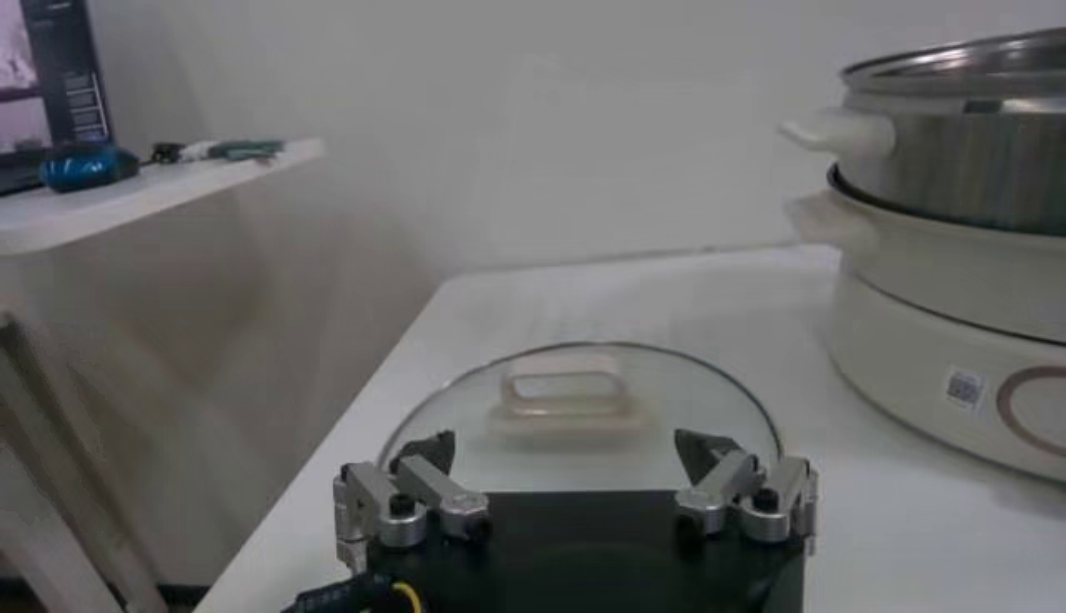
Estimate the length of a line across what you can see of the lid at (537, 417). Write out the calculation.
Actual span ≈ 28.4 cm
Edge pixels: (408, 417), (768, 417)
Apparent span = 768 - 408 = 360 px
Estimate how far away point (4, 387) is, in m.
0.97
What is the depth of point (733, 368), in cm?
46.3
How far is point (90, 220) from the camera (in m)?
0.35
